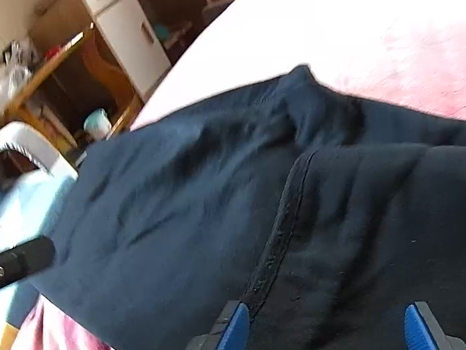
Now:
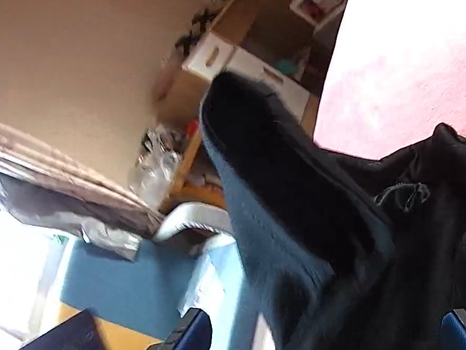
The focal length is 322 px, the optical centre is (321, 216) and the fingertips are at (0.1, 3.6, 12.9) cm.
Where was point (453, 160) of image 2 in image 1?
[303, 95]
